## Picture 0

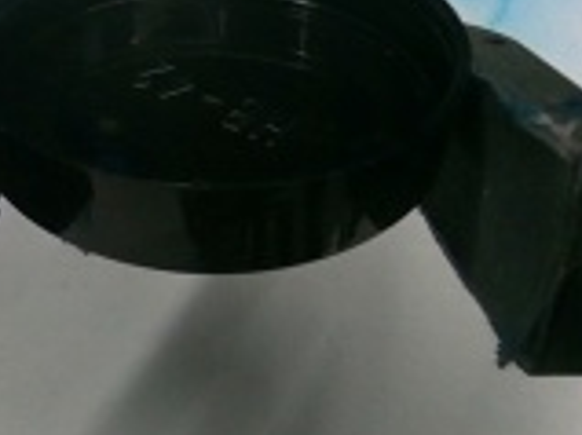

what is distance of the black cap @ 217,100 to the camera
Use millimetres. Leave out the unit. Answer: 92
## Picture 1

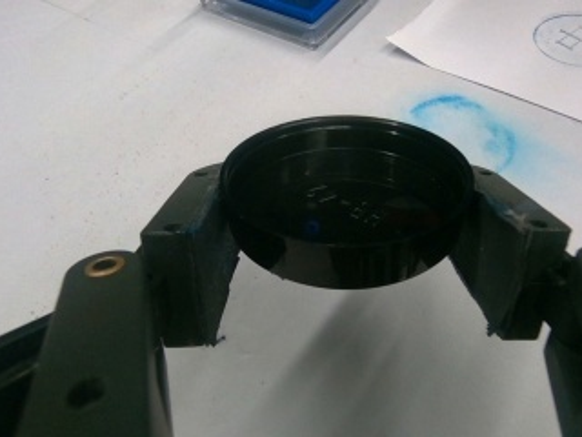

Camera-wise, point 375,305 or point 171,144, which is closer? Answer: point 375,305
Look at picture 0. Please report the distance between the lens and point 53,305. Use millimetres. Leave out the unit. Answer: 133
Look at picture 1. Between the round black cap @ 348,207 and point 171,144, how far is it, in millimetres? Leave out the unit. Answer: 123
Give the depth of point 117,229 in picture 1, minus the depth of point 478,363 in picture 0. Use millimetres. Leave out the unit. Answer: 34
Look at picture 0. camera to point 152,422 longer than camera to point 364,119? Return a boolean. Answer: True
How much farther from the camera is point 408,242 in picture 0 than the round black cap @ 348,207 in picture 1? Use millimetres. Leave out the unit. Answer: 49
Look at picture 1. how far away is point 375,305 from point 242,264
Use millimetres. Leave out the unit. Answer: 51
